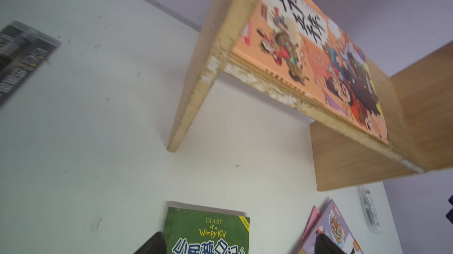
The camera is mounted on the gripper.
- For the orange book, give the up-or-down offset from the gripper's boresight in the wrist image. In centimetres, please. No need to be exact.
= 10 up
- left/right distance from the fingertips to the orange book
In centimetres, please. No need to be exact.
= 6 right
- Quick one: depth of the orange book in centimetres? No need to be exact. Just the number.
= 18
